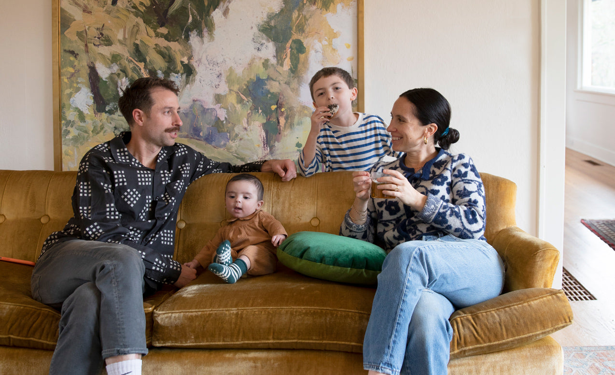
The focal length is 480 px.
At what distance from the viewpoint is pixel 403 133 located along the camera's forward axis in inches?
73.0

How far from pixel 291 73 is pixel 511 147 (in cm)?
135

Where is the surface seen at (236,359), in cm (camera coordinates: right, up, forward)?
(-25, -60, 166)

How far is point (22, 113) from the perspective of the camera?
2.89m

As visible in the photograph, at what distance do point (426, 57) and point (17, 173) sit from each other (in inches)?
90.6

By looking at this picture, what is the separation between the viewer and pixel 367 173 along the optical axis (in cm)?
179

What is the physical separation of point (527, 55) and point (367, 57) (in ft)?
2.98

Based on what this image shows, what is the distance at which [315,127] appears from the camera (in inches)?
85.6

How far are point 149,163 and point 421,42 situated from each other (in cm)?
164

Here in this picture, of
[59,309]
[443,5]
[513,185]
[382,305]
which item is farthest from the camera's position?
[443,5]

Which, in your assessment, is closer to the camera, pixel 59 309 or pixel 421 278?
pixel 421 278

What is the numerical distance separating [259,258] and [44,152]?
1724mm

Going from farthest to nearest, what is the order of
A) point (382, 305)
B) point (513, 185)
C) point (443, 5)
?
point (443, 5) > point (513, 185) > point (382, 305)

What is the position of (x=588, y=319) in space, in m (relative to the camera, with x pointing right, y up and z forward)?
(1.50, -0.71, 2.56)

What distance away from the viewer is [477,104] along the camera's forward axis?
2.76 m

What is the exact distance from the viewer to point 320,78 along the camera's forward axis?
7.72 ft

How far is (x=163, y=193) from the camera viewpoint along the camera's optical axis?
2186 millimetres

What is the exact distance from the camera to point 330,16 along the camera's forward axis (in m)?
2.71

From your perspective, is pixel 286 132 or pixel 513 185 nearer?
pixel 513 185

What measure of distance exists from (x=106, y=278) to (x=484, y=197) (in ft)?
4.52

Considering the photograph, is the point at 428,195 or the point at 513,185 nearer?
the point at 428,195

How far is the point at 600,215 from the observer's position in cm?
436

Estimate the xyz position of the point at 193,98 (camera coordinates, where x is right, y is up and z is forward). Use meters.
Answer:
(-0.66, 0.52, 2.79)
